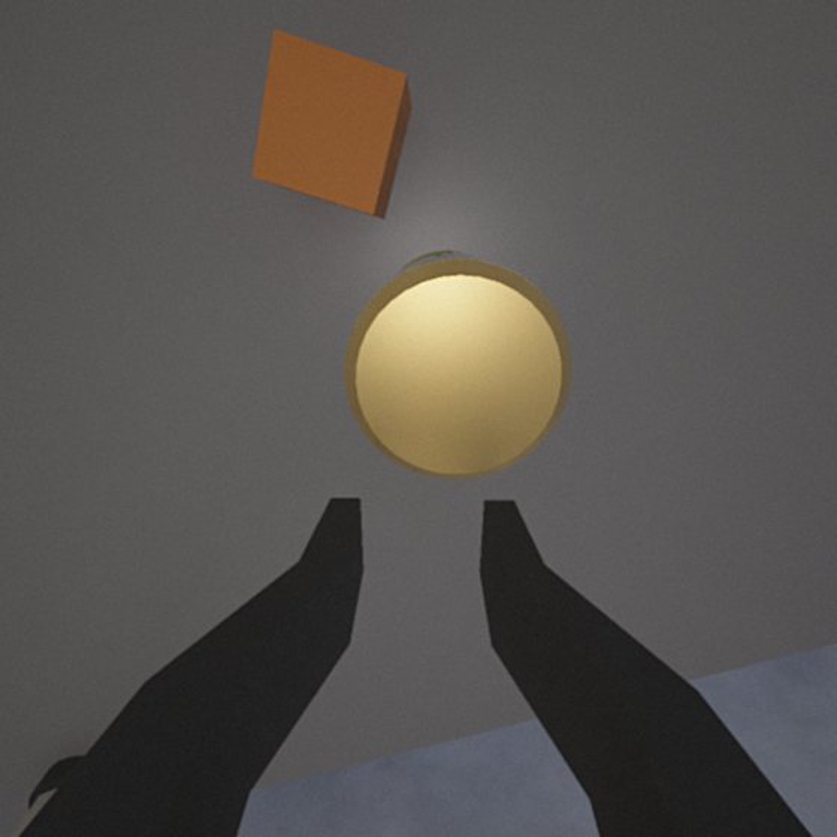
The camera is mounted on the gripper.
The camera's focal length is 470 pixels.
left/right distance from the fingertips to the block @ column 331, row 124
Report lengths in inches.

1.4 to the left

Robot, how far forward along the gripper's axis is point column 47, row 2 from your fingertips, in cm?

14.6

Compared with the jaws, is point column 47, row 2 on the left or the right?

left

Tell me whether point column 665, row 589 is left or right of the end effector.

right

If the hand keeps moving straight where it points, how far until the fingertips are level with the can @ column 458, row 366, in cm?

2.1

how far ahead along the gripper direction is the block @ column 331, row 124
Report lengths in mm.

95

